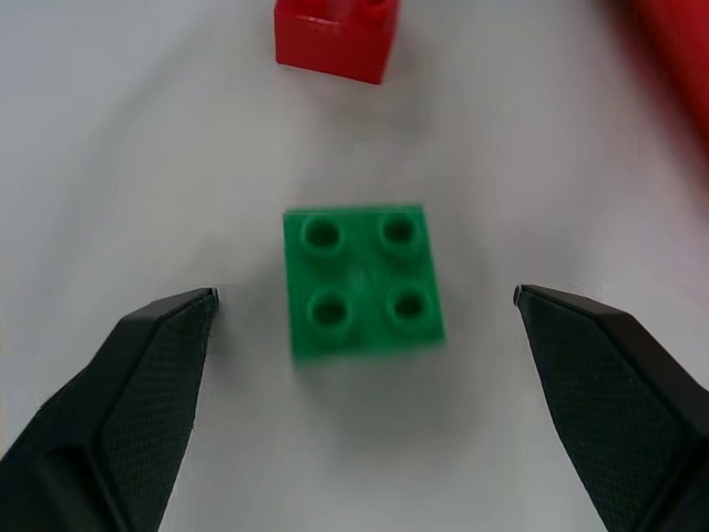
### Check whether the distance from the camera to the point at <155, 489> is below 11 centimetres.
yep

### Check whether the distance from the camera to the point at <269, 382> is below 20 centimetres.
yep

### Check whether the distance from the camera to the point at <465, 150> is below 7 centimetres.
nope

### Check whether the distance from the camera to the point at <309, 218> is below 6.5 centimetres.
nope

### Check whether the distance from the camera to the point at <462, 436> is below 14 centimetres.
yep

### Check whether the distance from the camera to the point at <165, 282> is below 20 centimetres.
yep

